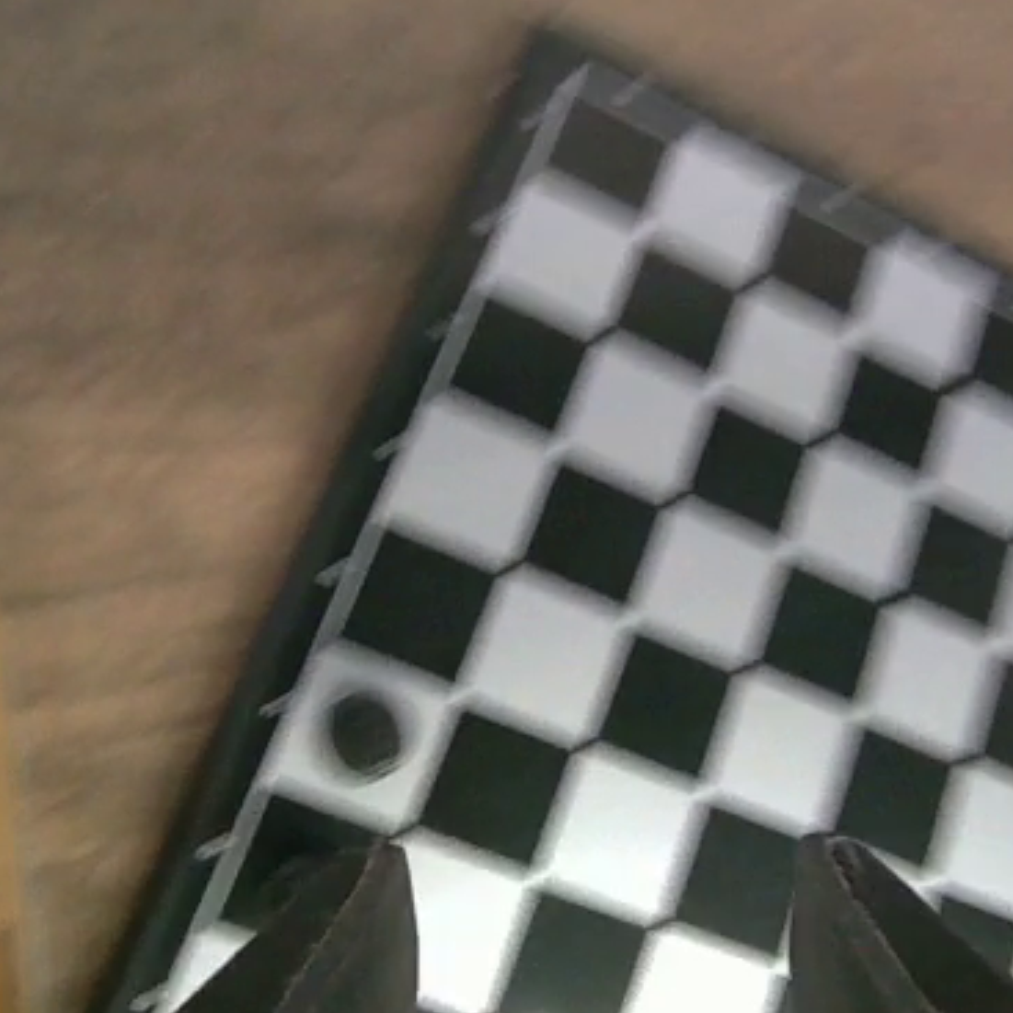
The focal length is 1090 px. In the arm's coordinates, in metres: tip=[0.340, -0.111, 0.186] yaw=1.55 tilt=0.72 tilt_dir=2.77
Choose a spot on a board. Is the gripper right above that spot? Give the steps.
Board: pixel (749, 520)
Going straight down, the gripper lands at: (405, 830)
Offset right in the picture ≈ 0.084 m
Offset up in the picture ≈ 0.073 m
Picture right, in the arm's axes = (cos(yaw), sin(yaw)) = (cos(1.55), sin(1.55)) = (0.021, 1.000)
Picture up, in the arm's axes = (-sin(yaw), cos(yaw)) = (-1.000, 0.021)
Move = offset right × picture right + offset up × picture up = 0.084 × (0.021, 1.000) + 0.073 × (-1.000, 0.021) = (-0.071, 0.086) m
New position = tip + move = (0.340, -0.111) + (-0.071, 0.086) = (0.269, -0.025) m
Distance to move = √((-0.071)² + 0.086²) = 0.112 m
Lined up (within 0.02 m)? 0.112 ≥ 0.02, so no
